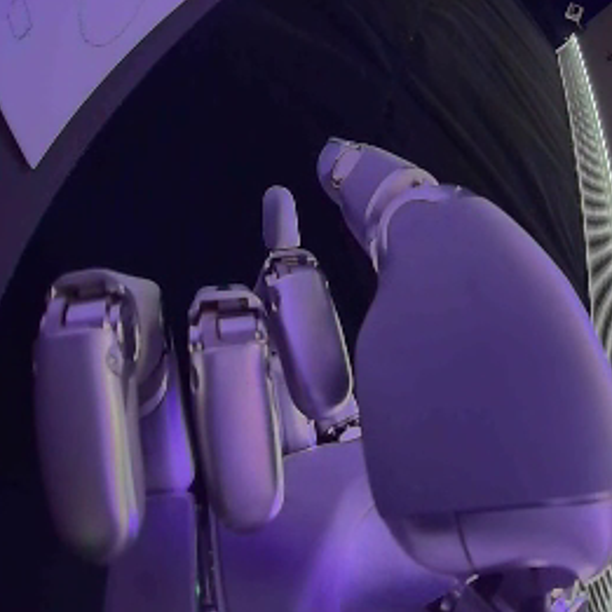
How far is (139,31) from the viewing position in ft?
0.629

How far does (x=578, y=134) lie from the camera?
1597 mm

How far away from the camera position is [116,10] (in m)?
0.154

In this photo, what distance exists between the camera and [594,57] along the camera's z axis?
148.8cm

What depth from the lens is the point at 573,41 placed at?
5.700 ft

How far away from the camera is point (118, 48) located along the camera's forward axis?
0.181 meters

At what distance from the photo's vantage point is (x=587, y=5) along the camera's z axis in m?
1.470

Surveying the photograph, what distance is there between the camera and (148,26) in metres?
0.198

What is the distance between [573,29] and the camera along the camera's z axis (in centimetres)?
169.8
